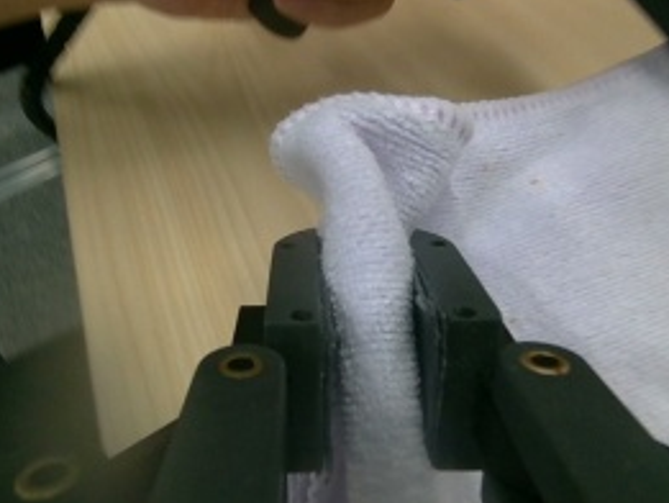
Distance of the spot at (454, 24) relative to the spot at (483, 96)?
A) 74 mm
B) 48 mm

B) 48 mm

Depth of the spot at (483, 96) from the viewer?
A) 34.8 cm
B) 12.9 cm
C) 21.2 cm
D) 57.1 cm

C) 21.2 cm

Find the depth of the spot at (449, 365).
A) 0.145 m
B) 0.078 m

B) 0.078 m

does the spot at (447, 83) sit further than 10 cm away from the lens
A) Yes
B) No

A) Yes

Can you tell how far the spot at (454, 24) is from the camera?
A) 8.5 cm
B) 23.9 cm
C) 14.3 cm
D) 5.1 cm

B) 23.9 cm

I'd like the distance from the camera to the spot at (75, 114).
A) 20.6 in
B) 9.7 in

B) 9.7 in

